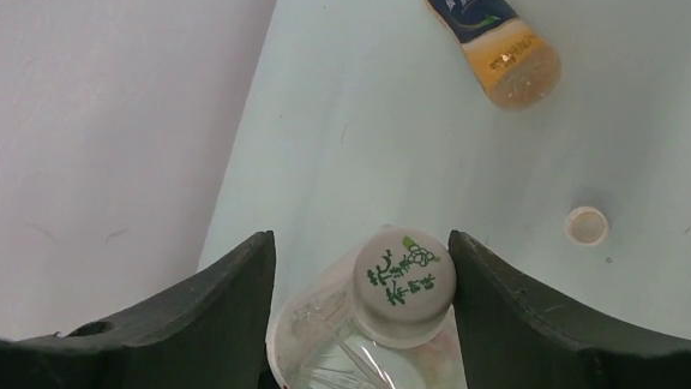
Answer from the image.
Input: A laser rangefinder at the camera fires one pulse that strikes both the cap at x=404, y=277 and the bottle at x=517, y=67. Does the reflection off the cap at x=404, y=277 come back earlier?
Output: yes
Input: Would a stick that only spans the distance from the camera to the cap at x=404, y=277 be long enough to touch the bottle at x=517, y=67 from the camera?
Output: no
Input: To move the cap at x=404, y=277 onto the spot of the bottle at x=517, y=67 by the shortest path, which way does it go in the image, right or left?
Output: right
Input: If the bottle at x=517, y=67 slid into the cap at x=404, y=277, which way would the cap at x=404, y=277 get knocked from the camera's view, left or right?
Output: left
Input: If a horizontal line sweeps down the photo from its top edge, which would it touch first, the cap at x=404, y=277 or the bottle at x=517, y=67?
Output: the bottle
